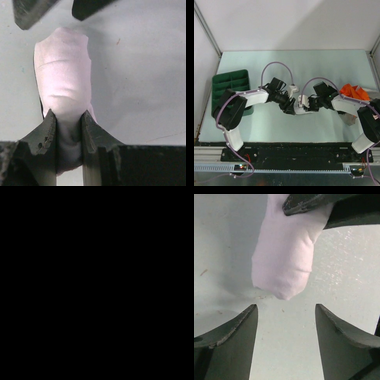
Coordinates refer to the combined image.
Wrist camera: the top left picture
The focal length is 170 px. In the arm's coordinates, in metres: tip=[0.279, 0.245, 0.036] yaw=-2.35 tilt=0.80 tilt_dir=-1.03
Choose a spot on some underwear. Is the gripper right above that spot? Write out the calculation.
Underwear: pixel (64, 81)
Where the gripper would land: (64, 107)
Offset right in the image ≈ -0.010 m
Offset up in the image ≈ 0.028 m
Image right, in the arm's axes = (cos(yaw), sin(yaw)) = (cos(-2.35), sin(-2.35)) = (-0.703, -0.711)
Image up, in the arm's axes = (-sin(yaw), cos(yaw)) = (0.711, -0.703)
Move = offset right × image right + offset up × image up = -0.010 × (-0.703, -0.711) + 0.028 × (0.711, -0.703) = (0.027, -0.013) m
New position = tip + move = (0.279, 0.245) + (0.027, -0.013) = (0.306, 0.232) m
Length of the move = √(0.027² + (-0.013)²) = 0.030 m
Lined up (within 0.02 m)? 0.030 ≥ 0.02, so no
